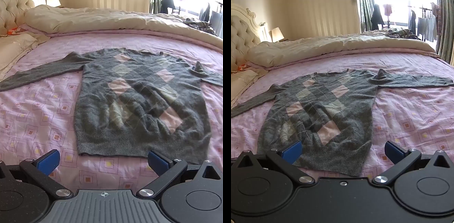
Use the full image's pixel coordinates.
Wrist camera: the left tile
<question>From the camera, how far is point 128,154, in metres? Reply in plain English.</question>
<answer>The distance between the lens and point 128,154 is 0.273 meters.</answer>
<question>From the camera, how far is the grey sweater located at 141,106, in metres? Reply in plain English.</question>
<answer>The distance between the lens and the grey sweater located at 141,106 is 0.349 meters.</answer>
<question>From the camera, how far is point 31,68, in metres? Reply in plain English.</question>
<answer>The distance between the lens and point 31,68 is 0.504 meters.</answer>
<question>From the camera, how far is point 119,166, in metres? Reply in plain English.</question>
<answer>The distance between the lens and point 119,166 is 0.260 meters.</answer>
